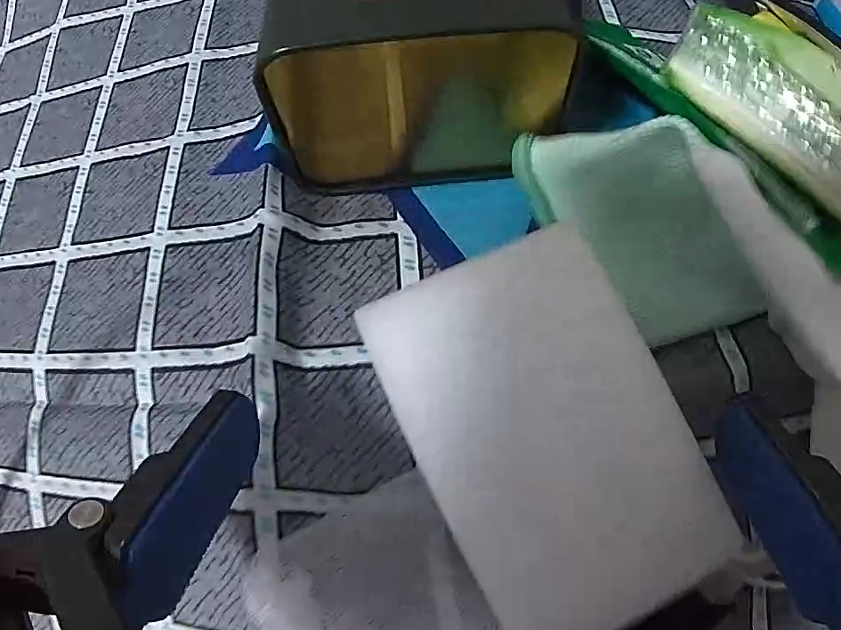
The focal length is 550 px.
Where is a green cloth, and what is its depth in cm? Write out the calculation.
Pixel: (633, 194)
Edges: (593, 133), (685, 337)
Apparent size = √((685 − 593)² + (337 − 133)²) = 224 px
Real size ≈ 5.9 cm
Depth = focal length × real size ÷ apparent size = 550 × 5.9 ÷ 224 = 14.5 cm
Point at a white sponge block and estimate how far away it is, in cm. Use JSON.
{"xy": [578, 499], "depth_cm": 9.2}
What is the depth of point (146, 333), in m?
0.133
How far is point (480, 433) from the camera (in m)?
0.096
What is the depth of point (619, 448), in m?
0.095
